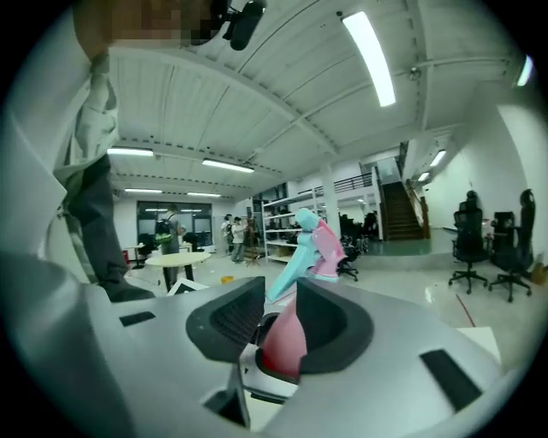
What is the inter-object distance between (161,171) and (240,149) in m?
2.297

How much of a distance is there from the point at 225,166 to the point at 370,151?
3222 mm

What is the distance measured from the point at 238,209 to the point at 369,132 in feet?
15.802

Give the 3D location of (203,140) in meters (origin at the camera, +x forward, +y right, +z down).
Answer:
(2.084, -1.412, -1.424)

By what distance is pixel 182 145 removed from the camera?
203.5 cm

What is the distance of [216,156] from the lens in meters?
2.624

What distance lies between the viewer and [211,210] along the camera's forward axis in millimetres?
4832

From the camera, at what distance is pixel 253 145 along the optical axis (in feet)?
8.208

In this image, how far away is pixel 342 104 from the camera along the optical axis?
1532mm

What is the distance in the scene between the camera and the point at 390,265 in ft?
7.334

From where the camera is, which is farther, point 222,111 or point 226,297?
point 222,111

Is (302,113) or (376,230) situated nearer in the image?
(302,113)

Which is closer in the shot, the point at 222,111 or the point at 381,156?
the point at 222,111

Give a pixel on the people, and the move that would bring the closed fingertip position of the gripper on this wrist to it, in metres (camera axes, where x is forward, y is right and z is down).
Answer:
(236, 235), offset (4.000, -1.315, 0.630)

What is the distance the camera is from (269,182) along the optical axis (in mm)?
4445

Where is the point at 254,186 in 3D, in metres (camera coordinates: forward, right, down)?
(4.770, -0.841, -1.058)

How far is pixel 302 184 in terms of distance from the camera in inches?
170.19

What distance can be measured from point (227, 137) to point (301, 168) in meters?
2.192
